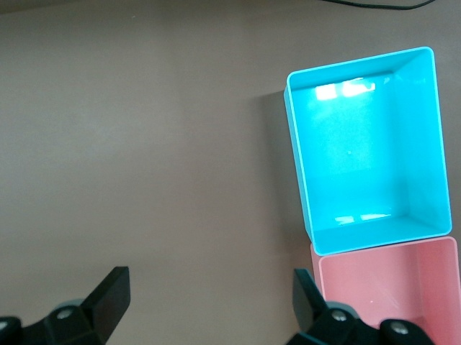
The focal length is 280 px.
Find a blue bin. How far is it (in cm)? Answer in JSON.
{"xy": [364, 115], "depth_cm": 57.0}
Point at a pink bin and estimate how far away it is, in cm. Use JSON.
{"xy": [407, 280], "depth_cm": 59.9}
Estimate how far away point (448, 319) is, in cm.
54.5
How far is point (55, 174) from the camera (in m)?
0.596
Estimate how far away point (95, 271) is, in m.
0.615
